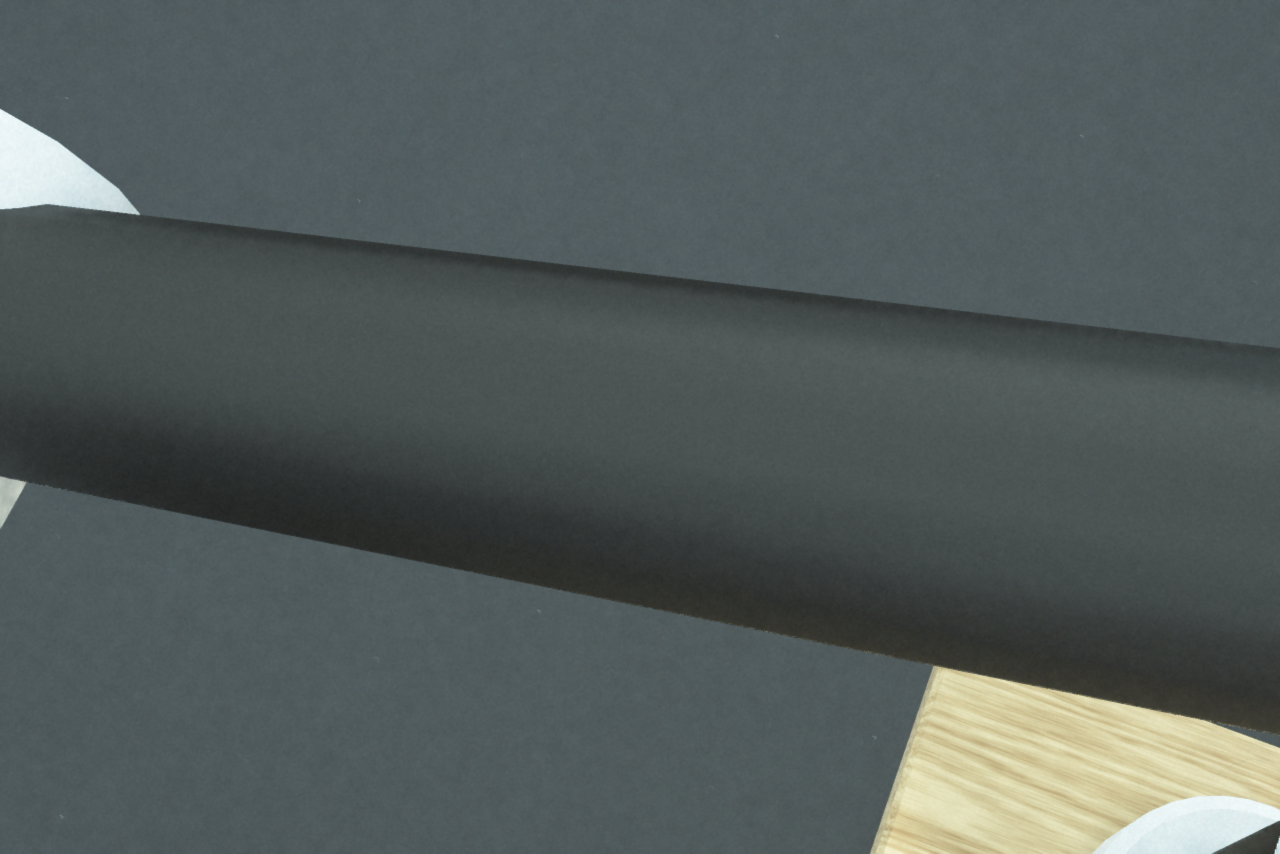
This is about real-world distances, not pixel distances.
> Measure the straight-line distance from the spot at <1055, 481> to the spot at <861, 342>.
About 3.1 centimeters
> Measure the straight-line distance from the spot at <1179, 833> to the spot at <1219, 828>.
About 1.0 centimeters
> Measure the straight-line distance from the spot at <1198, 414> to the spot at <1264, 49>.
About 118.9 centimeters
